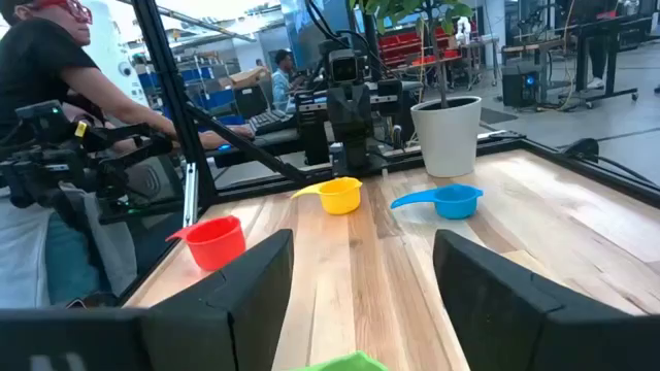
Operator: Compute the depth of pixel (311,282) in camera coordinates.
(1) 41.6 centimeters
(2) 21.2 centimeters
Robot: 1
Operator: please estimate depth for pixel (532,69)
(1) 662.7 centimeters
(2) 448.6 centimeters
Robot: 2
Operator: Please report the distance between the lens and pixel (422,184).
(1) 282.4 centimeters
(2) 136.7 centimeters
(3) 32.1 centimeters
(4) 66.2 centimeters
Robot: 4
